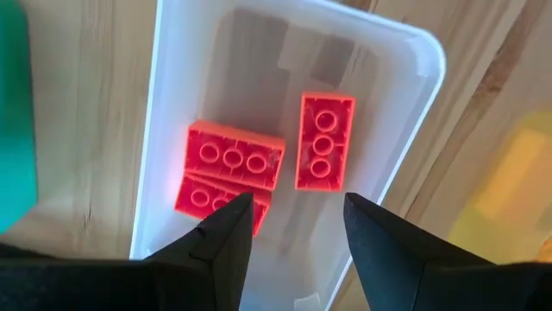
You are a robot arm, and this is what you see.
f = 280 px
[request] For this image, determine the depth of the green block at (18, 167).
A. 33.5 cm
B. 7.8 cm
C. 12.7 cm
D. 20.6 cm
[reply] D.
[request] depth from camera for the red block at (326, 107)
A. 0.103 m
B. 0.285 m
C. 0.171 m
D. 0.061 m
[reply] C.
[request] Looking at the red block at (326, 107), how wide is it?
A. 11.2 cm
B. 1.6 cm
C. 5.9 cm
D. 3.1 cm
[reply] D.
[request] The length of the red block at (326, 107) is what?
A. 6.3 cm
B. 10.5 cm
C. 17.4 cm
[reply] A.
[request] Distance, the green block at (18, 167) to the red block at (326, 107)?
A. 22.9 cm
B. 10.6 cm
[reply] A.
